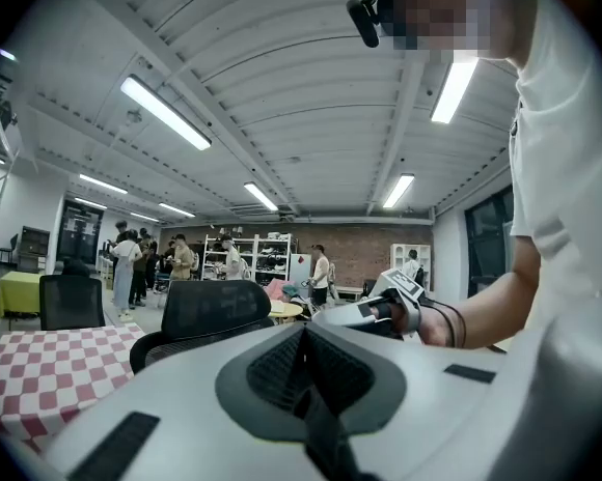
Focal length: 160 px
more remote of the spot at pixel (x=388, y=279) and the spot at pixel (x=210, y=253) ... the spot at pixel (x=210, y=253)
sensor-to-spot at pixel (x=233, y=224) distance ... 4.8 m
the spot at pixel (x=370, y=245) camera range ... 4.1 m
Euclidean the spot at pixel (x=233, y=224)–the spot at pixel (x=357, y=122) ... 4.4 m
